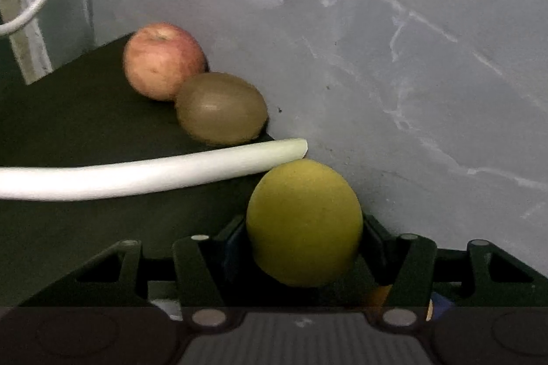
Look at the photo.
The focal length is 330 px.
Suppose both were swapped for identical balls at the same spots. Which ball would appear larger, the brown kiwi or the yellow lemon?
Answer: the yellow lemon
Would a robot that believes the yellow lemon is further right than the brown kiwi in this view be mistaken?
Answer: no
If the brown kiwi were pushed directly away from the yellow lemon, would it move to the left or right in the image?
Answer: left
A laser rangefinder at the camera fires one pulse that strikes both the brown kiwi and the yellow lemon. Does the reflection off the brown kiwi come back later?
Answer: yes
